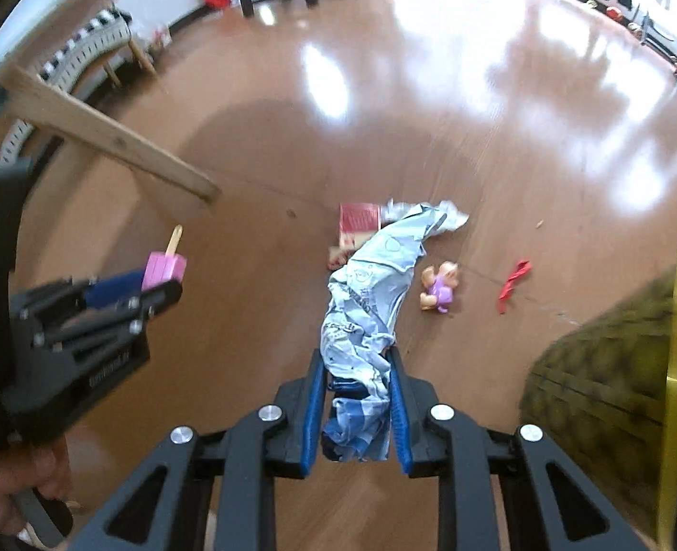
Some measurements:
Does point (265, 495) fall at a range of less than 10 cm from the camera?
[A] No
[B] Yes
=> B
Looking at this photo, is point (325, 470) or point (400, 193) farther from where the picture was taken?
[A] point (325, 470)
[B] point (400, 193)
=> B
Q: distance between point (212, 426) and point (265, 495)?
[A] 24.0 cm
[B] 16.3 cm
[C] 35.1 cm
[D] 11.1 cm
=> C
